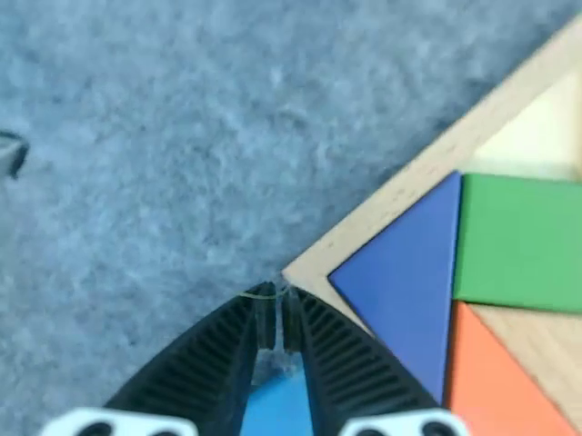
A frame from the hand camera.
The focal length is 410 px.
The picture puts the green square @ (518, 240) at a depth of eleven centimetres.
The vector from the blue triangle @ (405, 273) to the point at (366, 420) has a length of five centimetres.
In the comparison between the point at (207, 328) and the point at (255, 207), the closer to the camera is the point at (207, 328).
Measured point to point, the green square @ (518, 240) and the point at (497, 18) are six centimetres apart.
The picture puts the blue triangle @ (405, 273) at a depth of eleven centimetres.
